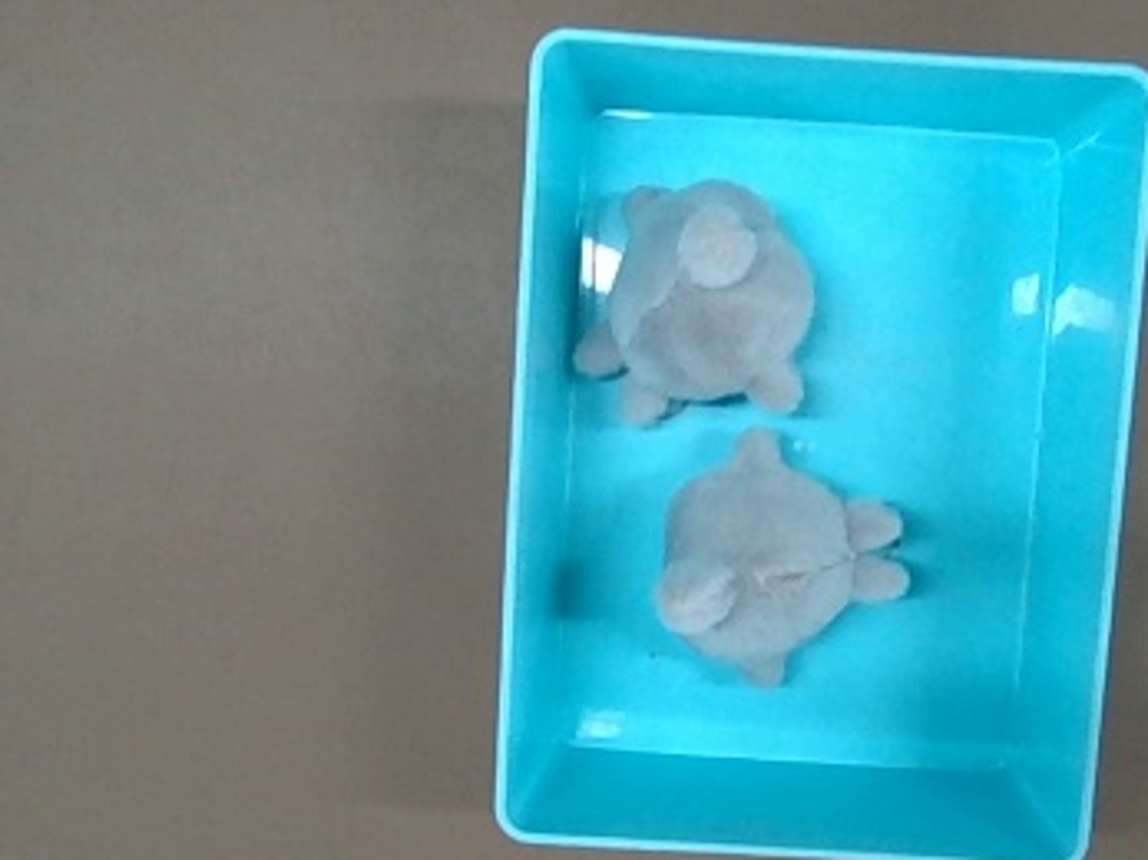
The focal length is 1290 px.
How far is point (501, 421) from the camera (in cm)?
60.4
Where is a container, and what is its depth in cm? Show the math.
Pixel: (1086, 458)
Edge pixels: (798, 855), (848, 49)
Size in pixels = sqrt((848 - 798)^2 + (855 - 49)^2) = 808 px
Physical size: about 32.3 cm
Distance = focal length * physical size / size in pixels = 1290 * 32.3 / 808 = 51.6 cm
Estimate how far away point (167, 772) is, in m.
0.620
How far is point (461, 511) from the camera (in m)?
0.608
